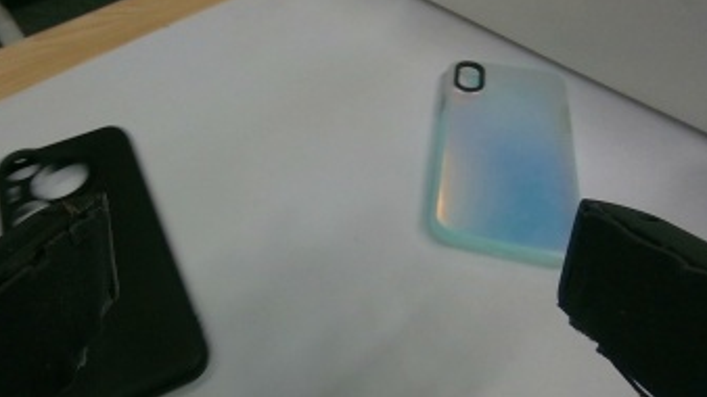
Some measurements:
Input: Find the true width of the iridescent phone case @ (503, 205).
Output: Approx. 7.8 centimetres.
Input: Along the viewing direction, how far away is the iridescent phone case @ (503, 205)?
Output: Approx. 24.5 centimetres.
